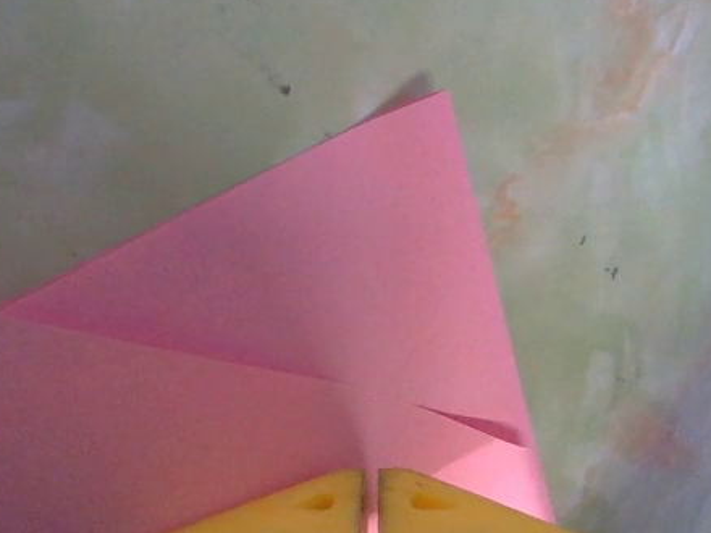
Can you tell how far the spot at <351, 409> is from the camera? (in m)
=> 0.088
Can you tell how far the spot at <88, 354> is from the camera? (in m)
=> 0.065
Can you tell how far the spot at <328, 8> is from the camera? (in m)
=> 0.075
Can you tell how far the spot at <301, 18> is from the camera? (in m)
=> 0.073
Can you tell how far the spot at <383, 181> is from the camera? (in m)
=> 0.086
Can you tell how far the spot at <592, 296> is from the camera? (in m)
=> 0.131
